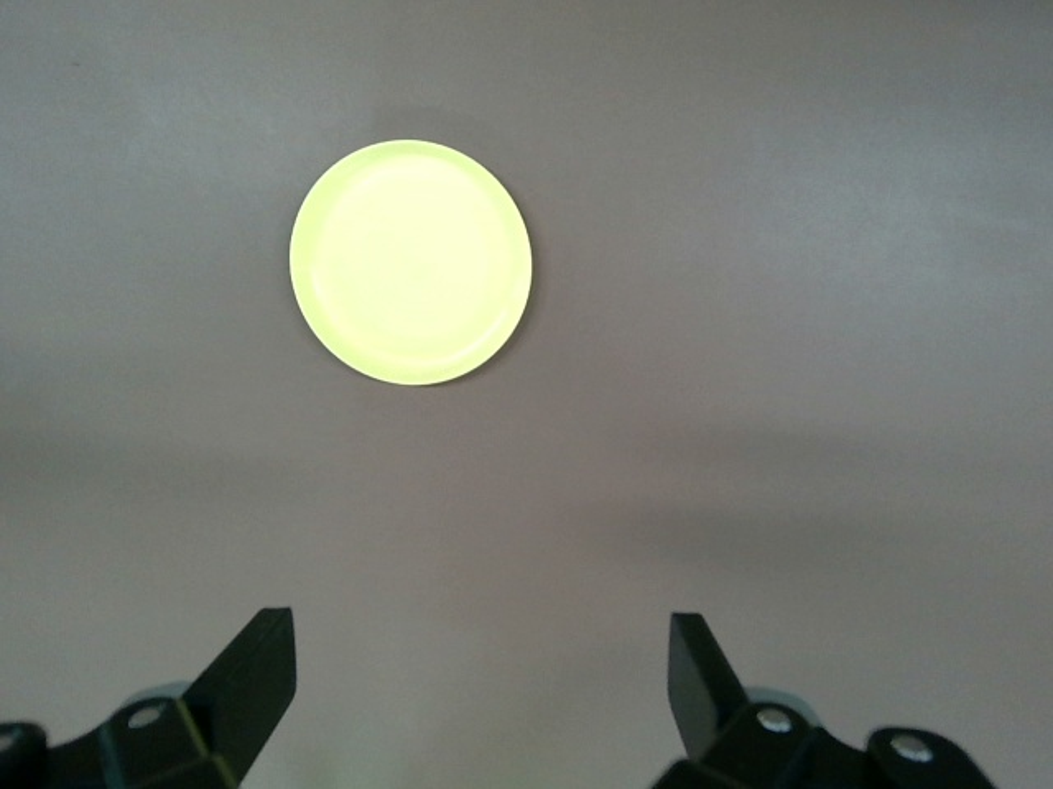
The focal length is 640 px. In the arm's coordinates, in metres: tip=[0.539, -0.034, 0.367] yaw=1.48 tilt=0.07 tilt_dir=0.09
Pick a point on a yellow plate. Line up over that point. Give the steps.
Yellow plate: at (412, 245)
Spot straight below the gripper: (507, 388)
Error right in the image ≈ -0.072 m
Error up in the image ≈ 0.116 m
Image right, in the arm's axes = (cos(yaw), sin(yaw)) = (cos(1.48), sin(1.48)) = (0.091, 0.996)
Image up, in the arm's axes = (-sin(yaw), cos(yaw)) = (-0.996, 0.091)
Move = error right * image right + error up * image up = -0.072 * (0.091, 0.996) + 0.116 * (-0.996, 0.091) = (-0.122, -0.061) m
Target = tip + move = (0.539, -0.034) + (-0.122, -0.061) = (0.417, -0.095) m
Distance to move = sqrt((-0.122)^2 + (-0.061)^2) = 0.136 m
Lined up before moving (within 0.02 m)? 0.136 >= 0.02, so no
